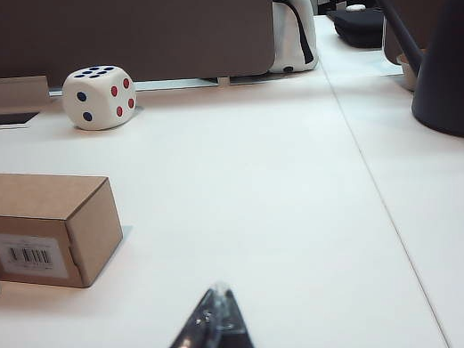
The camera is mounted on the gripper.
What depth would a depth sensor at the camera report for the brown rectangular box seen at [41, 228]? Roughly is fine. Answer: 311 mm
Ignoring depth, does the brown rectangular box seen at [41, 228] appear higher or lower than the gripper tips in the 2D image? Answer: Higher
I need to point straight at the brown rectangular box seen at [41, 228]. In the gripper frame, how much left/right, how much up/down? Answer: Left 159 mm; down 143 mm
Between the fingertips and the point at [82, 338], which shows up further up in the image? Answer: The fingertips
